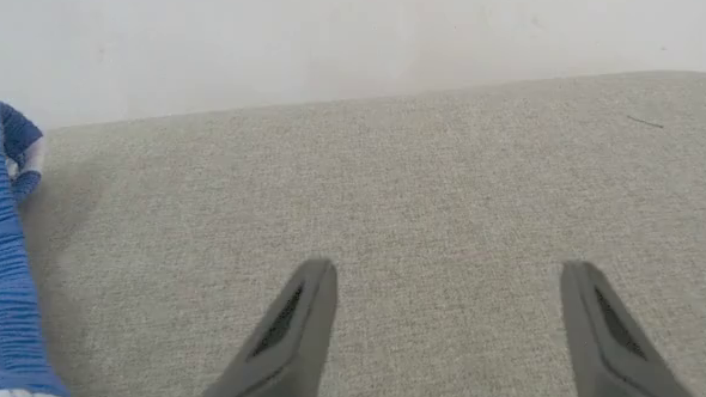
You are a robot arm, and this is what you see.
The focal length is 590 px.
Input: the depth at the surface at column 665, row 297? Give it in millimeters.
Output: From where the picture was taken, the surface at column 665, row 297 is about 192 millimeters away.
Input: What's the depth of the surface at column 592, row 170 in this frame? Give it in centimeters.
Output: The depth of the surface at column 592, row 170 is 26.2 centimeters.
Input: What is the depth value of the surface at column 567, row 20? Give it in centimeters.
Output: In this image, the depth of the surface at column 567, row 20 is roughly 45.7 centimeters.
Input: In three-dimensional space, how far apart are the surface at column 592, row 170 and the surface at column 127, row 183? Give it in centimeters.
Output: Taking depth into account, the surface at column 592, row 170 and the surface at column 127, row 183 are 21.4 centimeters apart.
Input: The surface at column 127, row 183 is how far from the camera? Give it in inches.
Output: The depth of the surface at column 127, row 183 is 11.3 inches.
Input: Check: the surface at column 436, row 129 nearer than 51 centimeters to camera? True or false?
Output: True
